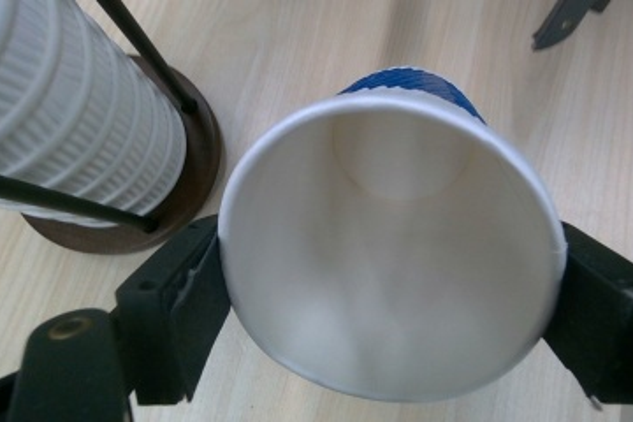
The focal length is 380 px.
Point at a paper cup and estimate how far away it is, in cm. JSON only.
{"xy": [391, 236], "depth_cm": 13.0}
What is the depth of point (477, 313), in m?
0.094
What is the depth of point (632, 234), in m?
0.205
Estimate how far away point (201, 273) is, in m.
0.075
